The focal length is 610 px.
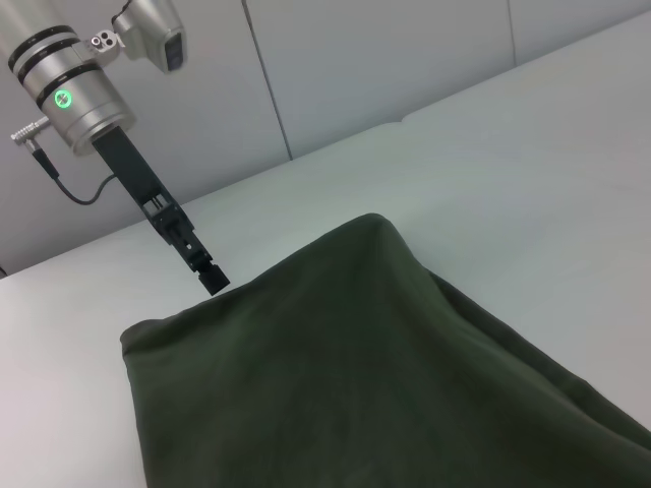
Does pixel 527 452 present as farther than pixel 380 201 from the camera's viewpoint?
No

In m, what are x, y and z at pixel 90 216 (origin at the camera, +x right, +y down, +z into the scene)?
(-0.317, -0.040, 0.815)

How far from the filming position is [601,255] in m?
0.456

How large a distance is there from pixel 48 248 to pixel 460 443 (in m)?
0.653

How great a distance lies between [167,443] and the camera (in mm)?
399

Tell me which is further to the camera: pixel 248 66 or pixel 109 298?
pixel 248 66

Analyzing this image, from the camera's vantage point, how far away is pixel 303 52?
844 millimetres

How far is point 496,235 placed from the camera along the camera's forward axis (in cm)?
52.3

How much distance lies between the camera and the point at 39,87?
0.399 meters

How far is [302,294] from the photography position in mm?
500

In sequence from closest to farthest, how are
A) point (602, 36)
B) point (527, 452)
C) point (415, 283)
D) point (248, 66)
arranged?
point (527, 452) → point (415, 283) → point (248, 66) → point (602, 36)

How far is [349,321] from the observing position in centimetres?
45.6

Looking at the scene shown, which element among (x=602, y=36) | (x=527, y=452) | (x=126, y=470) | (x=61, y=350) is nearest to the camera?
(x=527, y=452)

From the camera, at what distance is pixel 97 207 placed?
0.816 m

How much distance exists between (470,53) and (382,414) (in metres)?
0.716

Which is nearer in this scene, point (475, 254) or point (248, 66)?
point (475, 254)

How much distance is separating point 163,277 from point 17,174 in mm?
280

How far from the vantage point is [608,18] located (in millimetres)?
1004

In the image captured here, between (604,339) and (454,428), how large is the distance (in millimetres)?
113

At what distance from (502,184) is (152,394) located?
0.376 meters

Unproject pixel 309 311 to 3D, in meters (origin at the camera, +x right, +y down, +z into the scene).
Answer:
(-0.017, 0.051, 0.479)

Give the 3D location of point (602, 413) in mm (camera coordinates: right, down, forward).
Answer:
(143, 88, 328)

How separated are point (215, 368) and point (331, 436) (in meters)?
0.124
